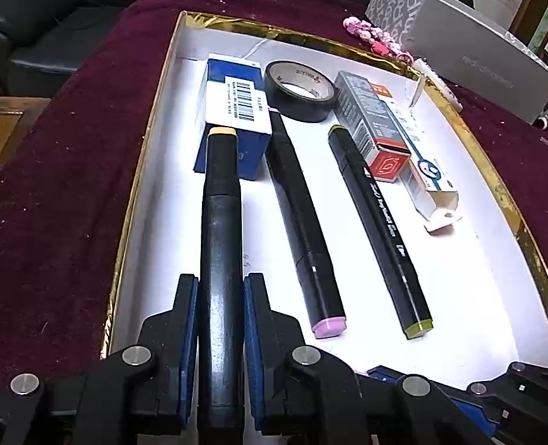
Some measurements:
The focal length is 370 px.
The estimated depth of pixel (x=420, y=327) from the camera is 16.0 centimetres.
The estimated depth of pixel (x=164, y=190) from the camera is 17.3 centimetres.
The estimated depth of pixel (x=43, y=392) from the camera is 6.0 centimetres.
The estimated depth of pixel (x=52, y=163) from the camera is 15.7 centimetres.
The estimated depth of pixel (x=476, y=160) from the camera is 24.4 centimetres.
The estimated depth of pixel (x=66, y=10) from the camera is 90.5 centimetres.
